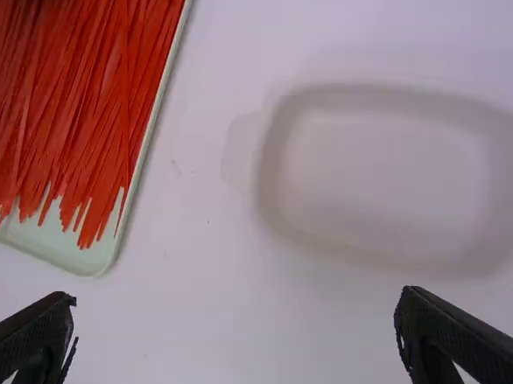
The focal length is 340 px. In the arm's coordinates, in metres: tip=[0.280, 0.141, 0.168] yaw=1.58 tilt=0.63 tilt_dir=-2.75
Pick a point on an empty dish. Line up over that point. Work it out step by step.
Empty dish: at (372, 180)
Going straight down, the gripper lands at: (299, 254)
Offset right in the image ≈ 0.060 m
Offset up in the image ≈ 0.059 m
Image right, in the arm's axes = (cos(yaw), sin(yaw)) = (cos(1.58), sin(1.58)) = (-0.009, 1.000)
Image up, in the arm's axes = (-sin(yaw), cos(yaw)) = (-1.000, -0.009)
Move = offset right × image right + offset up × image up = 0.060 × (-0.009, 1.000) + 0.059 × (-1.000, -0.009) = (-0.060, 0.059) m
Goal = tip + move = (0.280, 0.141) + (-0.060, 0.059) = (0.220, 0.200) m
Distance to move = √((-0.060)² + 0.059²) = 0.084 m
Lined up before moving (within 0.02 m)? 0.084 ≥ 0.02, so no
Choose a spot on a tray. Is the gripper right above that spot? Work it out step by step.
Tray: at (83, 253)
Going straight down, the gripper lands at: (299, 254)
Offset right in the image ≈ -0.212 m
Offset up in the image ≈ -0.003 m
Image right, in the arm's axes = (cos(yaw), sin(yaw)) = (cos(1.58), sin(1.58)) = (-0.009, 1.000)
Image up, in the arm's axes = (-sin(yaw), cos(yaw)) = (-1.000, -0.009)
Move = offset right × image right + offset up × image up = -0.212 × (-0.009, 1.000) + (-0.003) × (-1.000, -0.009) = (0.005, -0.212) m
Goal = tip + move = (0.280, 0.141) + (0.005, -0.212) = (0.285, -0.071) m
Distance to move = √(0.005² + (-0.212)²) = 0.212 m
Lined up (within 0.02 m)? 0.212 ≥ 0.02, so no
